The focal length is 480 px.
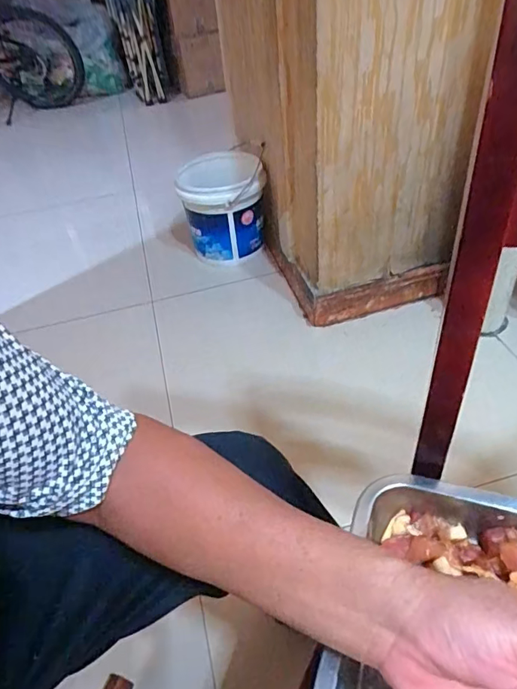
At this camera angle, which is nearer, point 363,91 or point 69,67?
point 363,91

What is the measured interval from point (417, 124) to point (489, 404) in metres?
0.72

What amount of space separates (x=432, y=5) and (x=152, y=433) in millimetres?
1012

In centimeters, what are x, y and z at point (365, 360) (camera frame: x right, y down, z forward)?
(27.1, 4.2, 120.3)

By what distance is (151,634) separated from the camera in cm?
72.3

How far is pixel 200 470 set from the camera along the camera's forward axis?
330 mm

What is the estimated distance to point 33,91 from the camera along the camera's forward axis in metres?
2.29

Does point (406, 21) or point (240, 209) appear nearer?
point (406, 21)

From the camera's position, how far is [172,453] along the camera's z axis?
33.8cm

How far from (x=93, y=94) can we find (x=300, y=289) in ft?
5.74

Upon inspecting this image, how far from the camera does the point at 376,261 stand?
1.21 meters

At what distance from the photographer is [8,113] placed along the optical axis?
7.688 ft

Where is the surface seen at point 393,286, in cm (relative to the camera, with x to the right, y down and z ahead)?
(35.6, -15.2, 125.6)

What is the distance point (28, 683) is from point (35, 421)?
272 mm

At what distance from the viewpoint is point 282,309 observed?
1.33 meters

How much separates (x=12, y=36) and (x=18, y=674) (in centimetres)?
239.1

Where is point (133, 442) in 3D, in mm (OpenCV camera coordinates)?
(-89, 70, 338)

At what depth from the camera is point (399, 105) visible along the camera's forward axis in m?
1.01

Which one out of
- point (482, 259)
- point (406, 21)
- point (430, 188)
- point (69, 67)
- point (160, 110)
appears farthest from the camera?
point (160, 110)

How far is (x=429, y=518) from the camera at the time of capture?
0.40 meters

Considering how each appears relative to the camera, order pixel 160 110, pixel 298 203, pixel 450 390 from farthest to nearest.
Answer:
pixel 160 110 > pixel 298 203 > pixel 450 390

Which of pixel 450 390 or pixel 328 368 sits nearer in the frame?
pixel 450 390

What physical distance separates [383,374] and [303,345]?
0.22 meters
